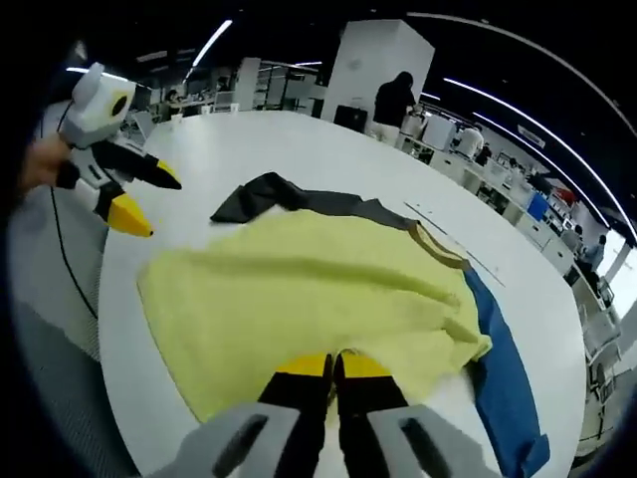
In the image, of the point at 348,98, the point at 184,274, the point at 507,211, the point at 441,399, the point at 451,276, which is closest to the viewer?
the point at 441,399

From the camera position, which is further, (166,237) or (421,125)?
(421,125)

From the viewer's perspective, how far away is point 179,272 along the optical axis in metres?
0.19

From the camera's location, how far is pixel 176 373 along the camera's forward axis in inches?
4.59

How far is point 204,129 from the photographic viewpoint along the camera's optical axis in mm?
682

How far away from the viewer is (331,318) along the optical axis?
195 millimetres

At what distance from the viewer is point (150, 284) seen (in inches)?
6.48

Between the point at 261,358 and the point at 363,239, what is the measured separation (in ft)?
0.69

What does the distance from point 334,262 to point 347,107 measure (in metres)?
2.73

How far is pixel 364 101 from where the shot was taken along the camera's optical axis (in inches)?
84.93

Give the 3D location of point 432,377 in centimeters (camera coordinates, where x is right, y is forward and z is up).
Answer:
(9.7, 15.6, -11.5)

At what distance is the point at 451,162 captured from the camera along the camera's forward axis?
1793mm

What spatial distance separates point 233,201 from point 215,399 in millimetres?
266

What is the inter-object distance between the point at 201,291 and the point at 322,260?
0.14 metres

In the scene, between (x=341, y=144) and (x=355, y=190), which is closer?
(x=355, y=190)

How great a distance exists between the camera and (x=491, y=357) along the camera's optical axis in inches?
6.99

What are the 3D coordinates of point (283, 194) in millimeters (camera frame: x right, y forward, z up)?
(-74, 323, 98)

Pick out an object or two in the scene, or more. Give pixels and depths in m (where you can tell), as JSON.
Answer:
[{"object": "hem", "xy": [183, 371], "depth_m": 0.120}, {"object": "blue sleeve", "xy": [503, 372]}]
